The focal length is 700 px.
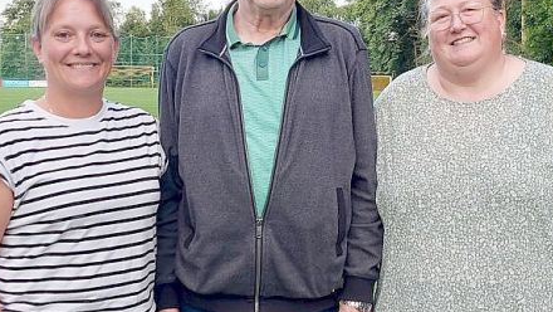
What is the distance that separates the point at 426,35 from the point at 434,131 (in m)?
0.33

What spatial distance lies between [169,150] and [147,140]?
0.49 ft

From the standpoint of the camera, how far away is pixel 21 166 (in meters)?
1.96

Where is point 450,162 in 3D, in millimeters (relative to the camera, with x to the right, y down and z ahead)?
(519, 21, 2071)

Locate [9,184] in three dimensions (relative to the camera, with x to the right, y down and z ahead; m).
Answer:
(-0.73, 0.08, 1.95)

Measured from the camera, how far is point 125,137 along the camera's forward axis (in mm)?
2155

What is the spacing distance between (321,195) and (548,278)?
725 millimetres

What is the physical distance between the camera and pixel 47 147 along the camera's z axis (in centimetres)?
200

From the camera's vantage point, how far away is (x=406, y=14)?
135ft

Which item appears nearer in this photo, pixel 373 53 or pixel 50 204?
pixel 50 204

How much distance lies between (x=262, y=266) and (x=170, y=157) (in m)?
0.47

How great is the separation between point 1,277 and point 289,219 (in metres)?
0.85

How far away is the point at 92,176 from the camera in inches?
80.0

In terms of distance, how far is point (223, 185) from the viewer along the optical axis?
2.22m

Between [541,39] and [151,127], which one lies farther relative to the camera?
[541,39]

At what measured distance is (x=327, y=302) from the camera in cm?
233

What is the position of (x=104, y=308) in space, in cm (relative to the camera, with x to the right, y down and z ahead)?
(-50, 44, 207)

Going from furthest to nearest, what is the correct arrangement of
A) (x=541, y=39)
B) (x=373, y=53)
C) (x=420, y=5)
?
(x=373, y=53), (x=541, y=39), (x=420, y=5)

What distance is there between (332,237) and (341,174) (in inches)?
7.9

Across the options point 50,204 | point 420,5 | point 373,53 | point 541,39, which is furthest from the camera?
point 373,53

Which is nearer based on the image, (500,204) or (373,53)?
(500,204)

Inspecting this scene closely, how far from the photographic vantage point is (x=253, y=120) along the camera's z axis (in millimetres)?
2283

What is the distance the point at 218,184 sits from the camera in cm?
223
